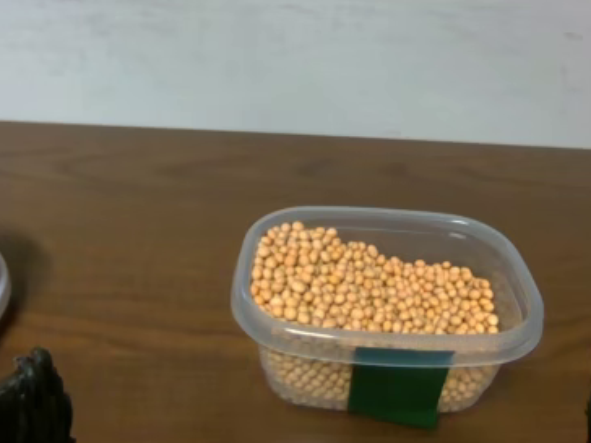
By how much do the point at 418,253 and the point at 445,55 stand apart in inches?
13.23

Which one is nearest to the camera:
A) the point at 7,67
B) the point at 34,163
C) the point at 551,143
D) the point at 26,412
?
the point at 26,412

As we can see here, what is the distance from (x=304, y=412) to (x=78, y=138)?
0.430m

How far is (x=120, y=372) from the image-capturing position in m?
0.312

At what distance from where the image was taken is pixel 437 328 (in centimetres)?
27.5

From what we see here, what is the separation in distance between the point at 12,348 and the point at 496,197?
0.437 m

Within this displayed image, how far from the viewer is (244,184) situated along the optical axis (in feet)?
1.688

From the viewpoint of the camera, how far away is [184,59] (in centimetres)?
57.9

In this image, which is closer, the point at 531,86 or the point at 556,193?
the point at 556,193

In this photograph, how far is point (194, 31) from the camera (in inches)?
22.19

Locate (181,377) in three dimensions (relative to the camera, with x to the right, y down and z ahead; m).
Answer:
(-0.066, 0.091, 0.310)

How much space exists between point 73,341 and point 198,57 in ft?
1.166

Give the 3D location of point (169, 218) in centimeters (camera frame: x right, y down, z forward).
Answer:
(-10.7, -0.3, 45.6)

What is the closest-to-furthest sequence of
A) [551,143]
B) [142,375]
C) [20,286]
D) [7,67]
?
1. [142,375]
2. [20,286]
3. [7,67]
4. [551,143]

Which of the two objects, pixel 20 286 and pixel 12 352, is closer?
pixel 12 352

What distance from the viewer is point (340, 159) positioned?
575 millimetres

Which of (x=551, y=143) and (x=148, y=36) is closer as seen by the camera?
(x=148, y=36)

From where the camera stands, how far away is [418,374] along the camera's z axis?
0.256 metres

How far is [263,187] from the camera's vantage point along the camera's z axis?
0.514 m

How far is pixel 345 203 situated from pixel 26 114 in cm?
38.2

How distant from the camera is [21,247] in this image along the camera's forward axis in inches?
16.31

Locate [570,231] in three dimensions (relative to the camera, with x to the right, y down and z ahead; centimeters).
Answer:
(25.5, 0.9, 47.5)

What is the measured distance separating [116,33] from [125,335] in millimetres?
362
